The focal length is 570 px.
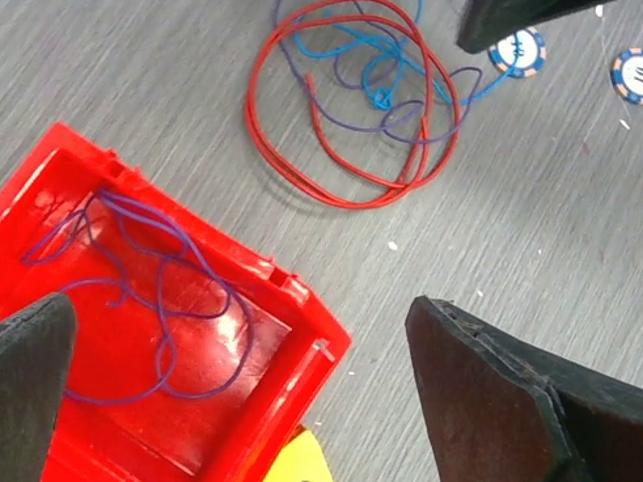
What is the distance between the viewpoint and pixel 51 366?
0.405ft

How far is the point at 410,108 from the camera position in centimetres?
37.1

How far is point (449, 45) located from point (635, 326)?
0.713 ft

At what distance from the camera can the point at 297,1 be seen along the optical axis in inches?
14.33

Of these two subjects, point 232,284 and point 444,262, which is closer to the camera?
point 232,284

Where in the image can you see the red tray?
[321, 342]

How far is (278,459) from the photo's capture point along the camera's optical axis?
0.305 meters

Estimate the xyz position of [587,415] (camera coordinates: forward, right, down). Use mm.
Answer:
(77, 34, 23)

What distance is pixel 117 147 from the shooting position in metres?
0.324

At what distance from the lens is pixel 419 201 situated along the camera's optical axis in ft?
1.189

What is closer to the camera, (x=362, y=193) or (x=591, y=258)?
(x=362, y=193)

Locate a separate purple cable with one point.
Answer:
(157, 303)

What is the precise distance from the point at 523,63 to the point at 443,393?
32.1 cm

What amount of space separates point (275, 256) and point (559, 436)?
26.2 centimetres

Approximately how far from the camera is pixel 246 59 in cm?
35.1

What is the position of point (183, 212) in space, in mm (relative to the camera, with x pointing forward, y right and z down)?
(251, -63, -13)

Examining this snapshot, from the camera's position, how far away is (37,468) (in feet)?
0.375

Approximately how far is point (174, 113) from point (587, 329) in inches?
11.44

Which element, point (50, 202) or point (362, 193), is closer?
point (50, 202)
